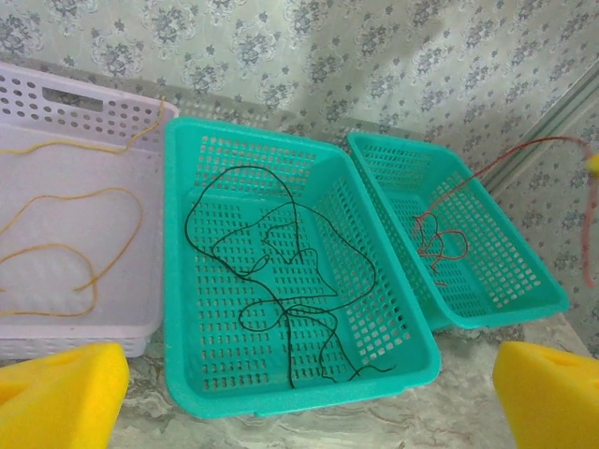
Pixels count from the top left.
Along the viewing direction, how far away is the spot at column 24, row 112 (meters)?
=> 0.465
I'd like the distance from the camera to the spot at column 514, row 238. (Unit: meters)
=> 0.593
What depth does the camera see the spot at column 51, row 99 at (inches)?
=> 18.2
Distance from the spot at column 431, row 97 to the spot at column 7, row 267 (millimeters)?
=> 679
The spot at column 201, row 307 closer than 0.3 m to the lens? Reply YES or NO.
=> NO
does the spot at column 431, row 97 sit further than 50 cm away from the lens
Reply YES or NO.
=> YES
